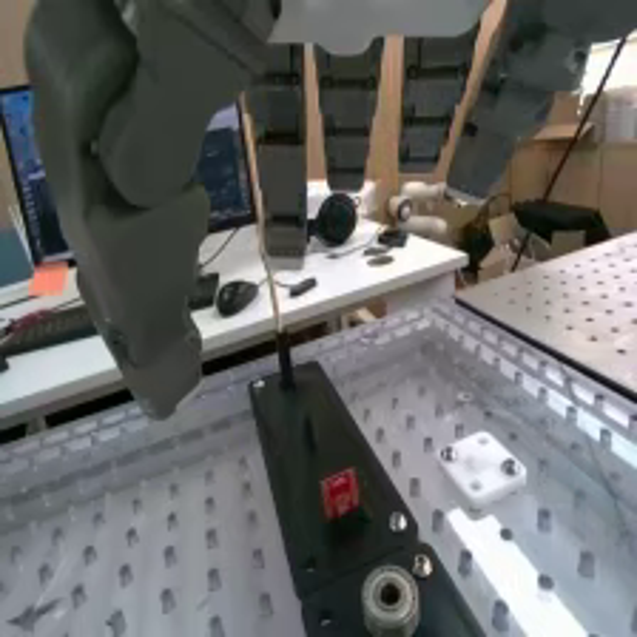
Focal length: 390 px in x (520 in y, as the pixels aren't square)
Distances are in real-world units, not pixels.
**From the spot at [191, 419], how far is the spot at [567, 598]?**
28.4 centimeters.

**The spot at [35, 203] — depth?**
91.5 centimeters.

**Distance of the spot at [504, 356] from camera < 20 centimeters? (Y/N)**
N.

